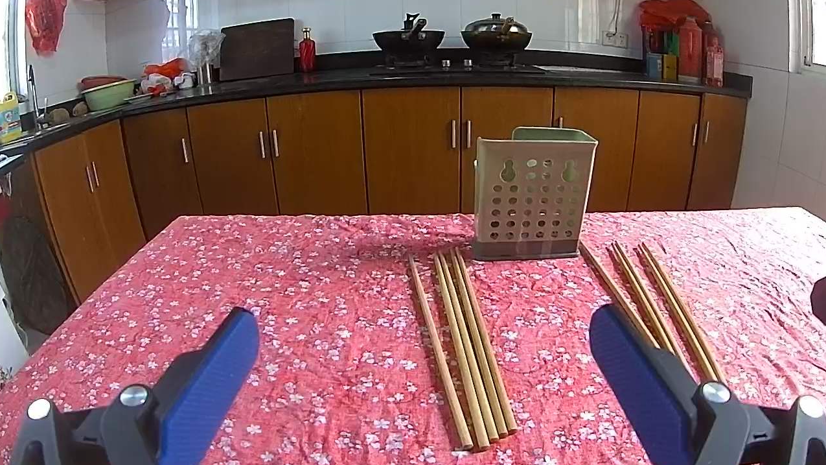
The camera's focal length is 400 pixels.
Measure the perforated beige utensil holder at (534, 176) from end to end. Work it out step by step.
Physical span ≈ 15.0 cm
Edges: (533, 258), (537, 128)
Apparent span = √((537 - 533)² + (258 - 128)²) = 130 px
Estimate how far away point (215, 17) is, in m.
1.741
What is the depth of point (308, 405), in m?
0.248
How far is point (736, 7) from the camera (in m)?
1.427
